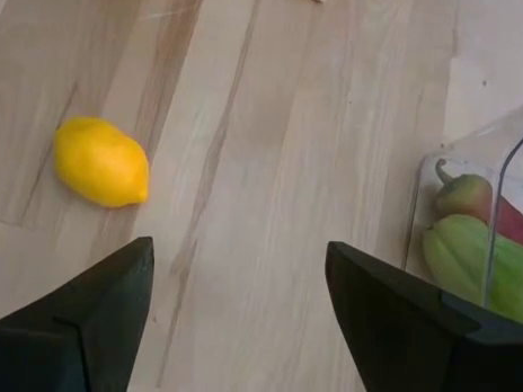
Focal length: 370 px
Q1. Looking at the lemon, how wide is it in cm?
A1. 5.6

